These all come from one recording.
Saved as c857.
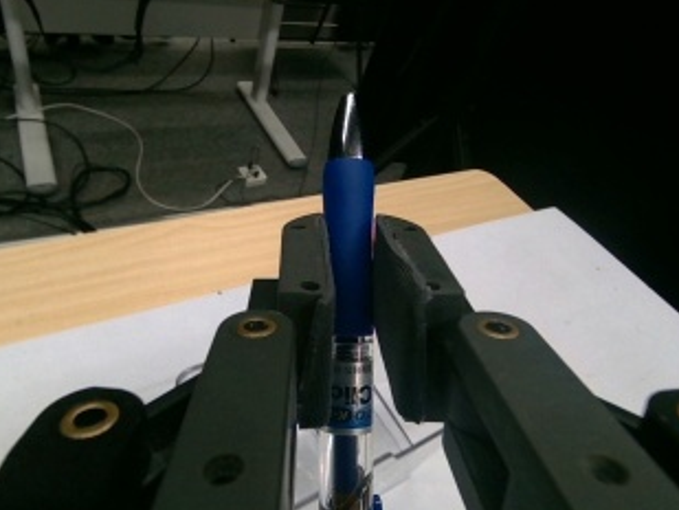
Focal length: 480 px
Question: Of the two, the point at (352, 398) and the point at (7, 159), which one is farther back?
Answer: point at (7, 159)

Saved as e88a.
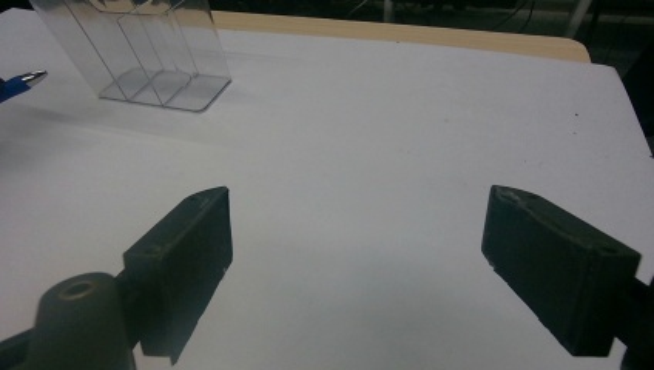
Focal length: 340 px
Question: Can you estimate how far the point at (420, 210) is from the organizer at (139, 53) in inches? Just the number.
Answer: 9.9

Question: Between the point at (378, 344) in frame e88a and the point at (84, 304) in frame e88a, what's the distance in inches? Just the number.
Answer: 5.5

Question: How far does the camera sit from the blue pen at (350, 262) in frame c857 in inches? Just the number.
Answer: 4.0

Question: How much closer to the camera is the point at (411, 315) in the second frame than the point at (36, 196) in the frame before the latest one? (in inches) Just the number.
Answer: 40.3

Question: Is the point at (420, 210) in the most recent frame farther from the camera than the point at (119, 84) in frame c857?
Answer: Nope

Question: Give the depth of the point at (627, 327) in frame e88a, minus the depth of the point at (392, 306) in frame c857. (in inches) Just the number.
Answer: -1.1

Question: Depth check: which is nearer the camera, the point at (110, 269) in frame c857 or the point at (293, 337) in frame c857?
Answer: point at (293, 337) in frame c857

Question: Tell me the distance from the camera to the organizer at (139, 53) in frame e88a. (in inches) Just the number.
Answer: 10.6

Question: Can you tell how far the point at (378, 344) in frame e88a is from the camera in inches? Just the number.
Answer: 6.4

